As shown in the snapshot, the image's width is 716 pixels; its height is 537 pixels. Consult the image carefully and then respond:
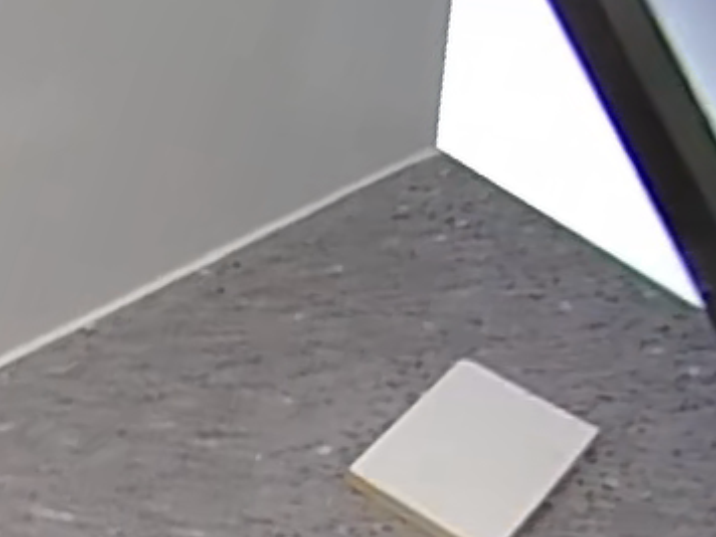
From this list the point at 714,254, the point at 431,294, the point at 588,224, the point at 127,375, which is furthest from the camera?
the point at 588,224

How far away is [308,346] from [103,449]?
10.4 cm

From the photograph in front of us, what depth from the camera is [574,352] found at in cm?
55.3

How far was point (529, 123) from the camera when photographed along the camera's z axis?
0.790 meters

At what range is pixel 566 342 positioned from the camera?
558mm

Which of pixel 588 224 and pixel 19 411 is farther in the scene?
pixel 588 224

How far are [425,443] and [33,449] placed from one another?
156mm

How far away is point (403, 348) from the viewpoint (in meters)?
0.545

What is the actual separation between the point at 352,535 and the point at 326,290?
143 mm

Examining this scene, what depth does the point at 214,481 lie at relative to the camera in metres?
0.478

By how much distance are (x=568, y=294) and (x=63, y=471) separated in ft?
0.809

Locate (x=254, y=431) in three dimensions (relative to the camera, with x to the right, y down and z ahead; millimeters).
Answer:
(-42, 66, 501)

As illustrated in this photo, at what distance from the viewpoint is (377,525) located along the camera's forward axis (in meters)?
0.467

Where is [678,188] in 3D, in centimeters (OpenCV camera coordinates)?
(11.9, -3.0, 47.4)

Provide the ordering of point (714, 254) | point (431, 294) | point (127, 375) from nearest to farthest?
point (714, 254) → point (127, 375) → point (431, 294)

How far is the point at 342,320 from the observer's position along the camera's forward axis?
1.826 feet

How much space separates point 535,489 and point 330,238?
0.175 m

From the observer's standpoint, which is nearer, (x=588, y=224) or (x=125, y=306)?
(x=125, y=306)

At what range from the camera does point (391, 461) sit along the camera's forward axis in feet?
1.605

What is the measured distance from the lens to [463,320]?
0.565 metres

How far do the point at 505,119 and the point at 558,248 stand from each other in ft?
0.675

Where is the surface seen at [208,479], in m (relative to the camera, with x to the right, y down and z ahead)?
(-0.058, 0.082, 0.478)

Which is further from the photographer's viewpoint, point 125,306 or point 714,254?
point 125,306
